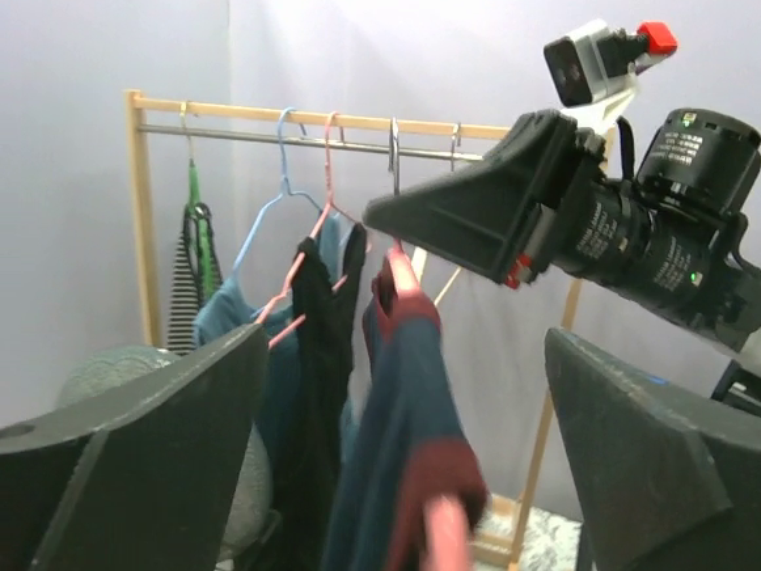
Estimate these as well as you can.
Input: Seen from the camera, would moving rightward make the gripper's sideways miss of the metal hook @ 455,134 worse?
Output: no
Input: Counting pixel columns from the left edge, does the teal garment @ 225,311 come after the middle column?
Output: no
